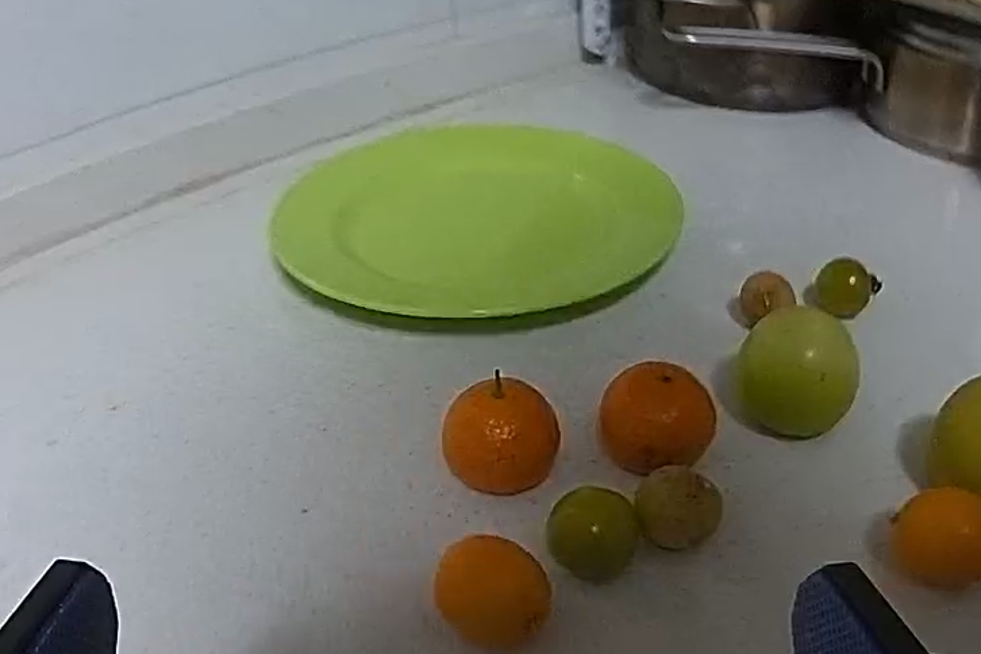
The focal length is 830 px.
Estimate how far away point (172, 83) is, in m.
0.504
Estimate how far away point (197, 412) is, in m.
0.338
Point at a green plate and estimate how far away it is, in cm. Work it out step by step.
Position in the image: (422, 223)
Edge pixels: (270, 222), (681, 222)
Span in pixels = 681 − 270 = 411 px
Actual span ≈ 21.5 cm
Depth = focal length × actual span ÷ span in pixels = 830 × 21.5 ÷ 411 = 43.4 cm
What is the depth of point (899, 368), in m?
0.330
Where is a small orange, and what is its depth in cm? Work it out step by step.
Position in the image: (489, 583)
Edge pixels: (448, 547), (534, 633)
Span in pixels = √((534 − 448)² + (633 − 547)²) = 122 px
Actual span ≈ 3.6 cm
Depth = focal length × actual span ÷ span in pixels = 830 × 3.6 ÷ 122 = 24.5 cm
